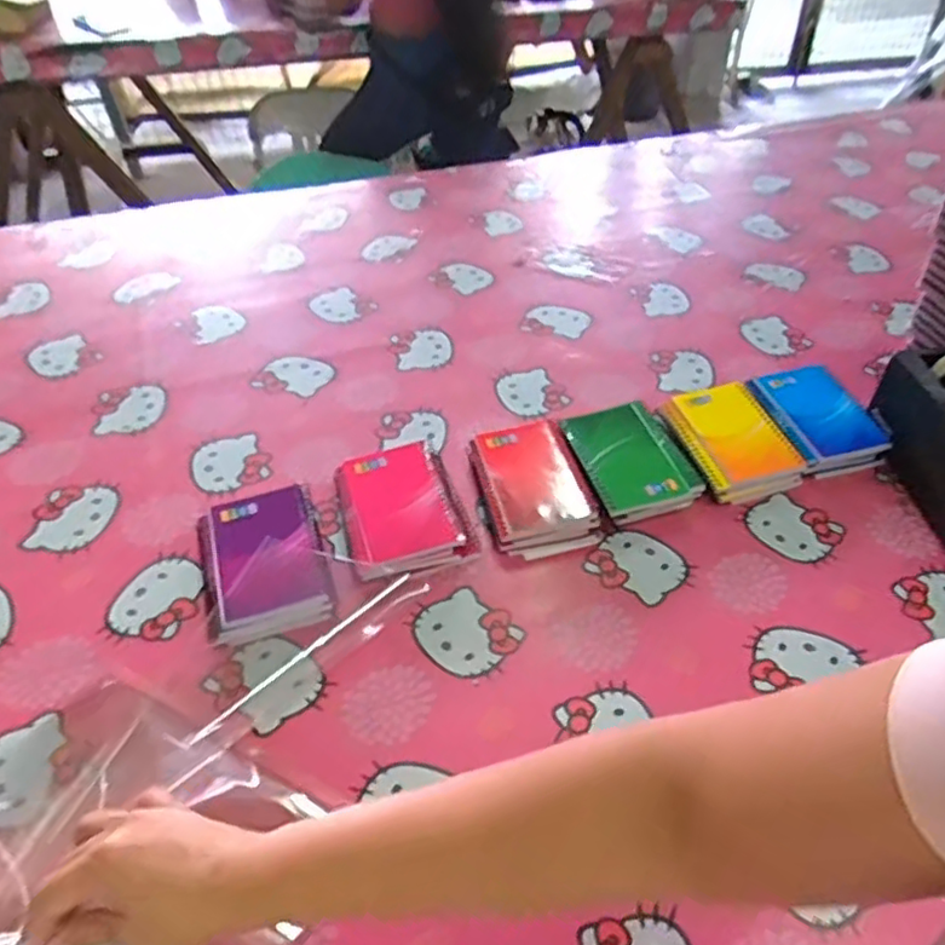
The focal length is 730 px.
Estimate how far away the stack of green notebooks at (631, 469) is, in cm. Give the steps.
Opposite edges: (605, 409), (663, 514)
Actual span: about 11.7 cm
Apparent span = sqrt((663 - 605)^2 + (514 - 409)^2) = 120 px
Distance = focal length * actual span / apparent span = 730 * 11.7 / 120 = 71.2 cm
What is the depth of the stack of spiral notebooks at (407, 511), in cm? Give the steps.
Opposite edges: (347, 547), (467, 516)
Actual span: about 11.3 cm
Apparent span = sqrt((467 - 347)^2 + (547 - 516)^2) = 124 px
Distance = focal length * actual span / apparent span = 730 * 11.3 / 124 = 66.5 cm
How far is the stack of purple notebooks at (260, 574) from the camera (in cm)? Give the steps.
Opposite edges: (247, 496), (284, 632)
Actual span: about 12.0 cm
Apparent span = sqrt((284 - 247)^2 + (632 - 496)^2) = 141 px
Distance = focal length * actual span / apparent span = 730 * 12.0 / 141 = 62.1 cm
